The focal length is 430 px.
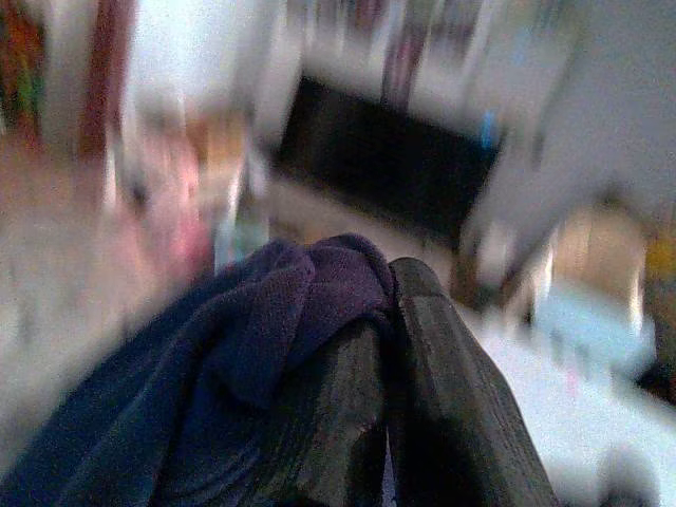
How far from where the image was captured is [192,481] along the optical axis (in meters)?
0.071

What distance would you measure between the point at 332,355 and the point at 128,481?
4.2 cm

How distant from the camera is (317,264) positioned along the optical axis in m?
0.085

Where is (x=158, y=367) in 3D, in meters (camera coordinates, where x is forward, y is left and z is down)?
(0.074, 0.031, 0.020)

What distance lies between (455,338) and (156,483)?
0.181 feet

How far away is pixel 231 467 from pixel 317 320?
0.028m

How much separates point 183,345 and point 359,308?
0.102ft

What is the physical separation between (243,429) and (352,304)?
27mm

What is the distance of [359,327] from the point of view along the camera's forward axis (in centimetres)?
7.0

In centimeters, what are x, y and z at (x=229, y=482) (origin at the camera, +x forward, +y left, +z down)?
(7.0, 1.8, 3.8)

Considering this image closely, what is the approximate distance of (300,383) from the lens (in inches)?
2.50

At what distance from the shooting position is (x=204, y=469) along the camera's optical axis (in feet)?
0.232

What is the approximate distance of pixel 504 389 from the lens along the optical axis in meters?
0.066

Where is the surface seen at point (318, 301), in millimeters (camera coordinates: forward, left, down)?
(72, 3, 9)

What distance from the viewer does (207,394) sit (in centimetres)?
7.1

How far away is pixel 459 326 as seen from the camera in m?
0.074

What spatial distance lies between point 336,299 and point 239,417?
0.025m

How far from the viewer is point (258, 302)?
72 millimetres
